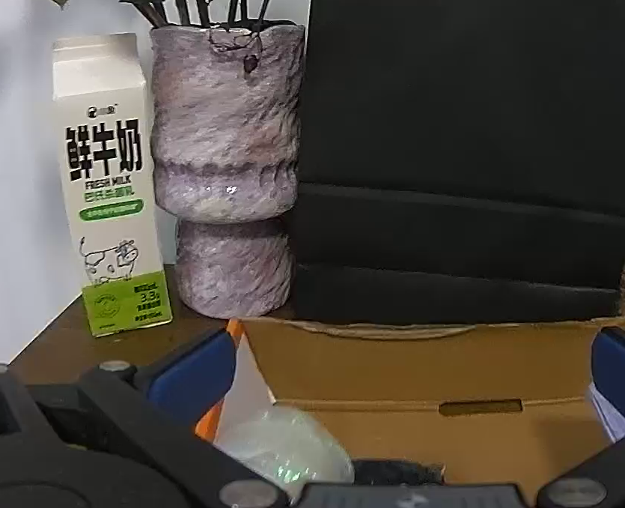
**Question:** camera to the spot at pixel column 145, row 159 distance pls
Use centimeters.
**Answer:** Estimated at 40.9 centimeters.

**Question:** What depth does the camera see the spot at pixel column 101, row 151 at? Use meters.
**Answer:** Depth: 0.392 meters.

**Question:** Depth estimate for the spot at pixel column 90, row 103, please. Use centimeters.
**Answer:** Roughly 37.4 centimeters from the viewpoint.

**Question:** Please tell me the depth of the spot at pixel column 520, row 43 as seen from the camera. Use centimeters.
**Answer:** Roughly 34.0 centimeters from the viewpoint.

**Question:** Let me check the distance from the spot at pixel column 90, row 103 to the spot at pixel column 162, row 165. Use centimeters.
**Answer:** Looks like 7.8 centimeters.

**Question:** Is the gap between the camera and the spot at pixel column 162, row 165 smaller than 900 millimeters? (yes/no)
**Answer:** yes

